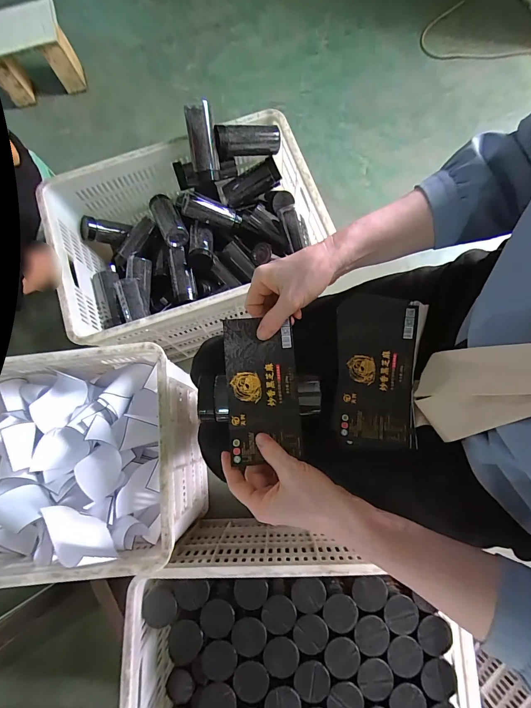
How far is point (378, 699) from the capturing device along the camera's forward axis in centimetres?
56.9

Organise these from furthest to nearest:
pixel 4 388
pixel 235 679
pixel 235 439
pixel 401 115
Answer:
pixel 401 115 → pixel 4 388 → pixel 235 679 → pixel 235 439

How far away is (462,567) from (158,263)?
40.14 inches

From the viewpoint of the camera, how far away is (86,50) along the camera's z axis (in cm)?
135.0

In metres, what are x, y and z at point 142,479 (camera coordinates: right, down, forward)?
(-0.254, 0.259, 0.679)

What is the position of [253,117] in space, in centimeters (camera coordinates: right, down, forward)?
(-2.7, -55.0, 78.0)

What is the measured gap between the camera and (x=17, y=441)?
24.66 inches

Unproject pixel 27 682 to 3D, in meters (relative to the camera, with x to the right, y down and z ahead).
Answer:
(-0.616, 0.852, 0.845)

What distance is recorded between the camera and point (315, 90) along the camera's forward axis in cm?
126.5

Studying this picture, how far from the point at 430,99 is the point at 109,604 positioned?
6.096 ft

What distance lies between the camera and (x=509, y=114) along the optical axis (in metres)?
1.178

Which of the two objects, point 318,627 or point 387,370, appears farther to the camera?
point 318,627

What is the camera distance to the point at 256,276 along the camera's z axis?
39.0cm

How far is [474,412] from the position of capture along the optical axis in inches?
13.20

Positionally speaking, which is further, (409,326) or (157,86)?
(157,86)

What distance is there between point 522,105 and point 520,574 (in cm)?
155.5

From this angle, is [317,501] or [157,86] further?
[157,86]

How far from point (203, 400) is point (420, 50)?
159.5cm

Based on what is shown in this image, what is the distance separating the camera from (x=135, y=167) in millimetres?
795

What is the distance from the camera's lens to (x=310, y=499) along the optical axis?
31.7cm

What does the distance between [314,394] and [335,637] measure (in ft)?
1.615

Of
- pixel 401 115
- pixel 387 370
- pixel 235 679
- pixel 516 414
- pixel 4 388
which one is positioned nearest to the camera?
pixel 516 414

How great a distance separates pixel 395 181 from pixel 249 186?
1.765ft
